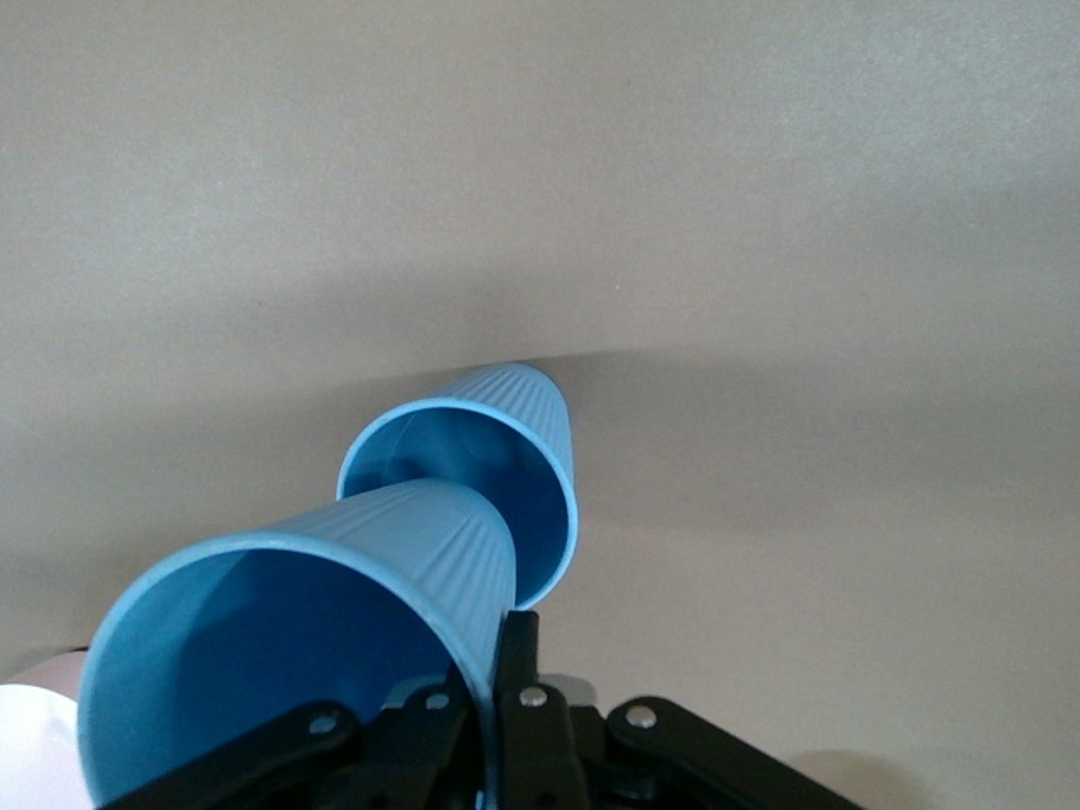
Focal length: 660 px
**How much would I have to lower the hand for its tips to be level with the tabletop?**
16.3 centimeters

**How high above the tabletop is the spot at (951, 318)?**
0.0 centimeters

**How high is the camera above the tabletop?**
29.6 centimeters

